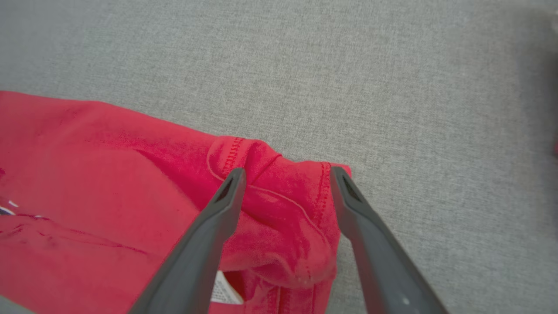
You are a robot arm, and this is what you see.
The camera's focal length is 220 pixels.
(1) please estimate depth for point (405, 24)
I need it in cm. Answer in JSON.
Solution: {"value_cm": 16.0}
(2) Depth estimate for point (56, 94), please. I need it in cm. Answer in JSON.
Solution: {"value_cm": 17.9}
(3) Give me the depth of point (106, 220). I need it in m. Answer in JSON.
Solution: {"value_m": 0.127}
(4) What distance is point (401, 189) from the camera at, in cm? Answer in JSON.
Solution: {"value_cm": 12.8}
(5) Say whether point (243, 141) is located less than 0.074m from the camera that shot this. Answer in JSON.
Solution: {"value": false}
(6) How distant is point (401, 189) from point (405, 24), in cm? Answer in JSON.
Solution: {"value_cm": 12.7}
